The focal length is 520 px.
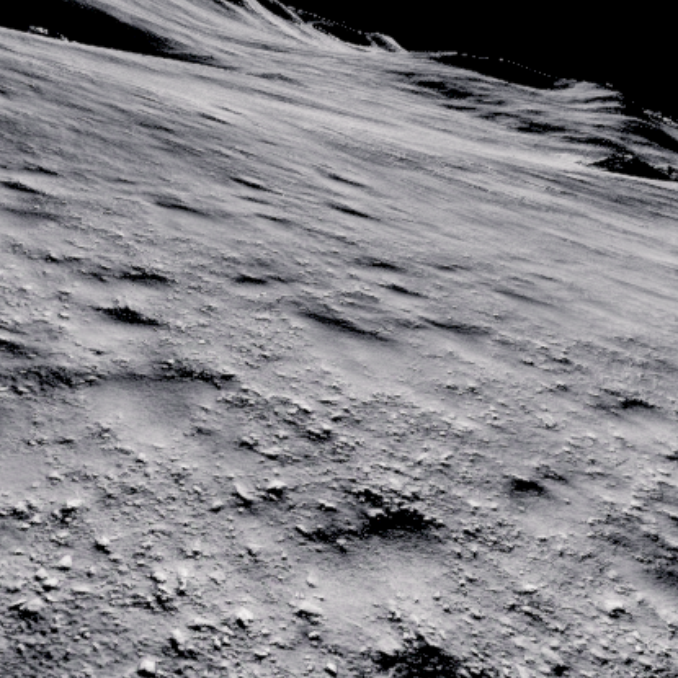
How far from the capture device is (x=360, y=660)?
2.57m

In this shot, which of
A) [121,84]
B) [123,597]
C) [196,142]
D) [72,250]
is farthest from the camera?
[121,84]

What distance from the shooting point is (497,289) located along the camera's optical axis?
913 cm

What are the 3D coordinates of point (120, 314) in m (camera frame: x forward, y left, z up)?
(5.09, 2.19, 0.24)

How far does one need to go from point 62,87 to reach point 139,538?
1556 cm

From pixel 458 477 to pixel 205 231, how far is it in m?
5.55

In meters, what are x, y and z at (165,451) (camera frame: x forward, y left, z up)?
(3.54, 1.23, -0.80)

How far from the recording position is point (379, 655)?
8.61ft

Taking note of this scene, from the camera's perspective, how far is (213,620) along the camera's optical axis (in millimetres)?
2523

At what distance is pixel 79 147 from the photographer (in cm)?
1015

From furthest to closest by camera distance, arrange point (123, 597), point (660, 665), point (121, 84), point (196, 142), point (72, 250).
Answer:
point (121, 84)
point (196, 142)
point (72, 250)
point (660, 665)
point (123, 597)

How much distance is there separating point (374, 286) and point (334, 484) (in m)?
4.46

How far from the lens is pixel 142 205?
8317 millimetres

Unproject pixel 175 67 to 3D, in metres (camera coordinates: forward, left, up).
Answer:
(60.36, 18.40, 29.80)

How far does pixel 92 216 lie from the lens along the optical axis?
7279 millimetres

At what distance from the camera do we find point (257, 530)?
3.14m

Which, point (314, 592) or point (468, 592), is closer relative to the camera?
point (314, 592)

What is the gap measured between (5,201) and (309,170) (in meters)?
8.55

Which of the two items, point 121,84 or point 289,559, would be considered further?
point 121,84

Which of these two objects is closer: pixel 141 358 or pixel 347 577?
pixel 347 577

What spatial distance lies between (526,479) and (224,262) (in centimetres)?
465

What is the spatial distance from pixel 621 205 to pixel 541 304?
63.5 ft

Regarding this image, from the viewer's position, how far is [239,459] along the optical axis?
367cm
